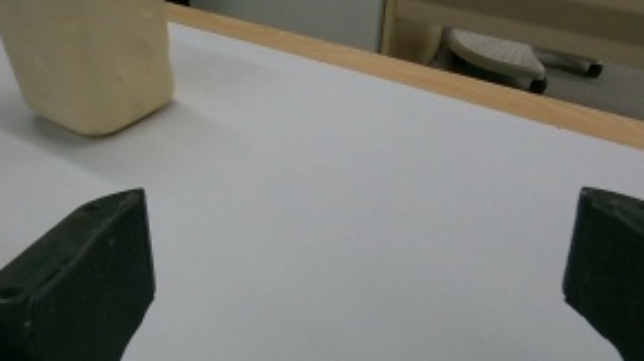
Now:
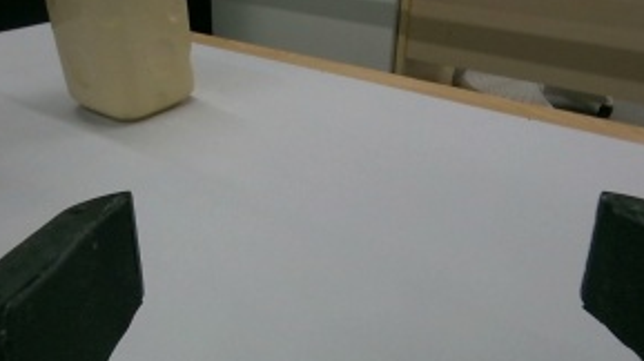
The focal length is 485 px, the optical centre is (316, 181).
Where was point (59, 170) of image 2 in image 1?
[15, 212]
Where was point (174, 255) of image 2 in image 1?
[163, 343]
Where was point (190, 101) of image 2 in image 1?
[171, 105]
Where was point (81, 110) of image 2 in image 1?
[40, 121]
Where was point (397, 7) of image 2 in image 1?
out of view
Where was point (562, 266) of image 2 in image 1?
hidden
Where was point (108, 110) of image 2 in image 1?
[72, 124]
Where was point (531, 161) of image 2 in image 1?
[567, 187]
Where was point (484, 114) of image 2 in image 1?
[506, 120]
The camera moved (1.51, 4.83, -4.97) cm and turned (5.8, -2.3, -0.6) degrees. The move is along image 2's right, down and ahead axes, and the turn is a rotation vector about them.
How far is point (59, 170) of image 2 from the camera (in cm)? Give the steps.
Same point in image 1: (15, 212)
Lens distortion: small
With the camera's turn undone = (15, 212) rotated by (-5.8, 2.3, 0.6) degrees = (38, 257)
Disparity in y = 257 − 170 = 87 px
Pixels from centre = 257 − 181 = 76 px
Depth = (focal length × move down − pixels from centre × move ahead) / disparity = (485 × 4.83 − 76 × (-4.97)) / 87 = (2342.55 − (-377.72)) / 87 = 2720.27 / 87 = 31.3 cm
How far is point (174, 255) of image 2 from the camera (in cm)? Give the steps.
Same point in image 1: (163, 343)
Lens distortion: small
With the camera's turn undone = (163, 343) rotated by (-5.8, 2.3, 0.6) degrees = (177, 396)
Disparity in y = 396 − 255 = 141 px
Pixels from centre = 396 − 181 = 215 px
Depth = (focal length × move down − pixels from centre × move ahead) / disparity = (485 × 4.83 − 215 × (-4.97)) / 141 = (2342.55 − (-1068.55)) / 141 = 3411.1 / 141 = 24.2 cm
